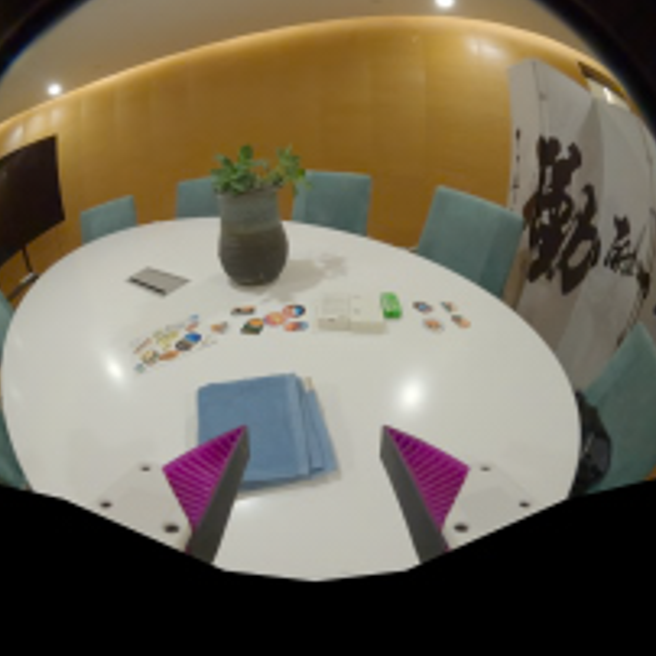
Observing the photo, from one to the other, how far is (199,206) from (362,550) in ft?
6.831

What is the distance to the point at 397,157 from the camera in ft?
7.384

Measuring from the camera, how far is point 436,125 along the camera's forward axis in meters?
1.883

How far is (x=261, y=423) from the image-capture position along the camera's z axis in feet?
1.303

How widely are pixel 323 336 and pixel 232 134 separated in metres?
3.065

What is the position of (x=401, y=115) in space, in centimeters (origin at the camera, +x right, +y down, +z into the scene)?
(69.4, -193.0, 198.1)

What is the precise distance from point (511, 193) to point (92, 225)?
112.25 inches

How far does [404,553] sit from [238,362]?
46.2 centimetres

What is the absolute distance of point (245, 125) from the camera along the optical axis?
2428 millimetres

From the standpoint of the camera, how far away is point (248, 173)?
0.616 m

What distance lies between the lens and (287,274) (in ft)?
2.867

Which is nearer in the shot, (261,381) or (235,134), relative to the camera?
(261,381)

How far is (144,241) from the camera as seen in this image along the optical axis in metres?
1.254

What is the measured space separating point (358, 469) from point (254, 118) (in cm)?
328.3

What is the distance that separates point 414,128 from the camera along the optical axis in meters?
2.006

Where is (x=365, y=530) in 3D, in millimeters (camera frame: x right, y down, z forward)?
(53, 269, 303)

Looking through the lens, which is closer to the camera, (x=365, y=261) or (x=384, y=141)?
(x=365, y=261)

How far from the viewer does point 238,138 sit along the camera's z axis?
2530 millimetres

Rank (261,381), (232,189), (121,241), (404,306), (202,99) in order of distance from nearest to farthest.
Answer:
(261,381)
(232,189)
(404,306)
(121,241)
(202,99)

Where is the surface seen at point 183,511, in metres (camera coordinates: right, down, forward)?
(-0.048, 0.062, 0.071)

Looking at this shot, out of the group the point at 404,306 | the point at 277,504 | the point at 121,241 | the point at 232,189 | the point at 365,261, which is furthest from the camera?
the point at 121,241

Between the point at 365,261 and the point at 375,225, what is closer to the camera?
the point at 365,261

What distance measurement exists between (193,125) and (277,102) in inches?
41.46
